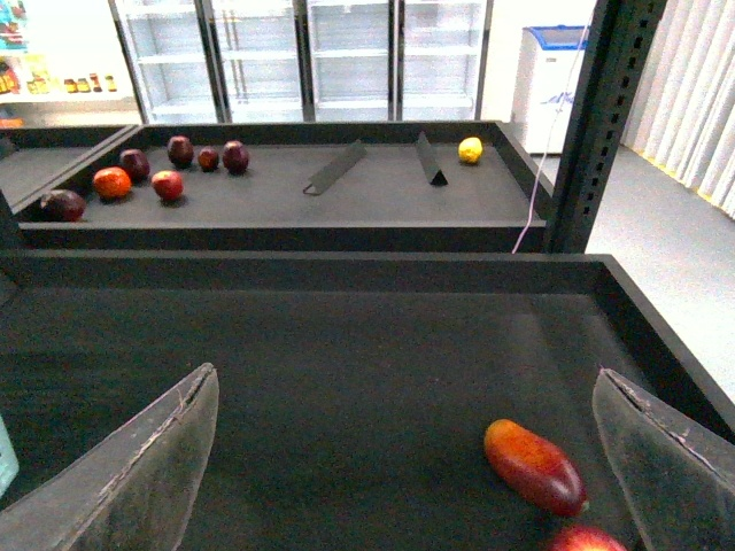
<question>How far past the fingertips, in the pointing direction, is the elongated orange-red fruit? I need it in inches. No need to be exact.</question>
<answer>10 in</answer>
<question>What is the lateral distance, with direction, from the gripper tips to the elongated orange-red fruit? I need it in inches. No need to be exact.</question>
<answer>7 in to the right</answer>
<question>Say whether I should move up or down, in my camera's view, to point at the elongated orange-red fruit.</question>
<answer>down</answer>
